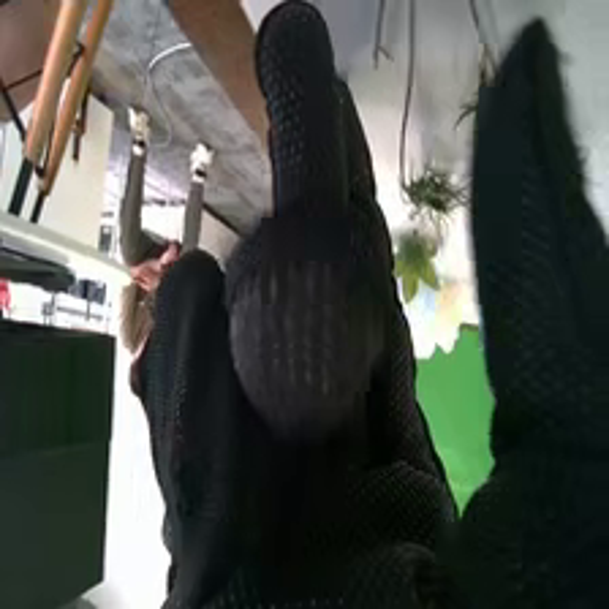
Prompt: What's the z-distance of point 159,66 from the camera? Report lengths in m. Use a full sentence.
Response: Looking through the camera, point 159,66 is about 1.61 m away.

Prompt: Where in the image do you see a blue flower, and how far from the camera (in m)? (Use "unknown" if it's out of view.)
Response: unknown

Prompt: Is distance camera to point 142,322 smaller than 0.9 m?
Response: No.

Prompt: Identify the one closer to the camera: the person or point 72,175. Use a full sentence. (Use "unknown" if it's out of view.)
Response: Between the person and point 72,175, the lens is nearest to point 72,175.

